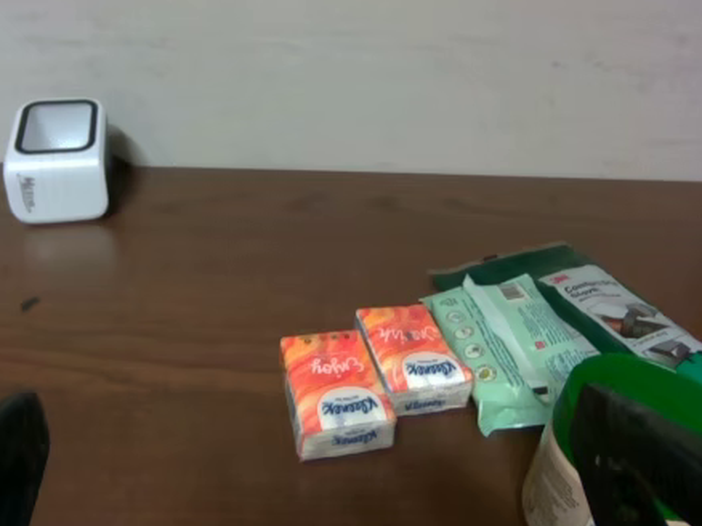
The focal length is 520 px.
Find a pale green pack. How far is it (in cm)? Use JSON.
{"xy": [520, 348], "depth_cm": 32.4}
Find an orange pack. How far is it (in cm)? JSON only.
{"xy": [342, 411], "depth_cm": 27.7}
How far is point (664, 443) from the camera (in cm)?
7.0
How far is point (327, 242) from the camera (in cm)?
48.3
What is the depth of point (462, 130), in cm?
59.8
